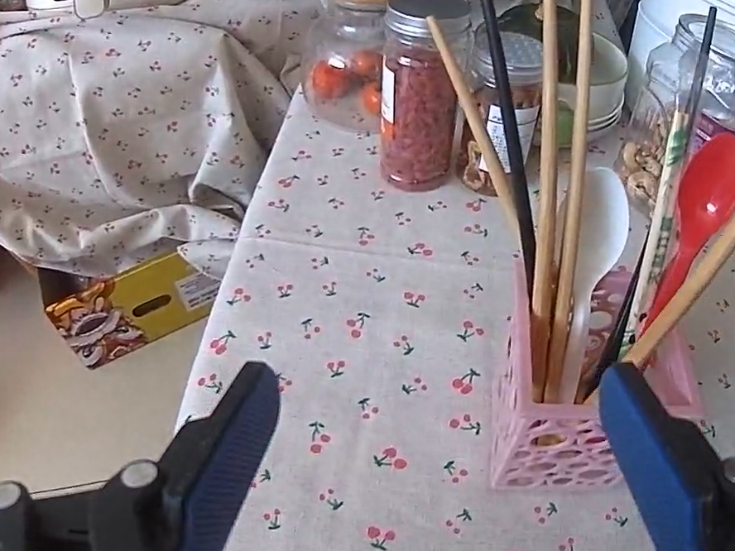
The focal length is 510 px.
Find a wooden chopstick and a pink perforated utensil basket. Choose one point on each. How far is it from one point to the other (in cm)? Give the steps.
Wooden chopstick: at (439, 38), depth: about 18.7 cm
Pink perforated utensil basket: at (558, 445), depth: about 20.1 cm
Offset in the image plane: about 17.4 cm
Depth offset = 20.1 - 18.7 = 1.4 cm
Straight-line distance = sqrt(offset in the image plane^2 + depth offset^2) = sqrt(17.4^2 + 1.4^2) = 17.5 cm
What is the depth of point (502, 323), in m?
0.32
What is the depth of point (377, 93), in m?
0.43
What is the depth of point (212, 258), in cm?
58.1
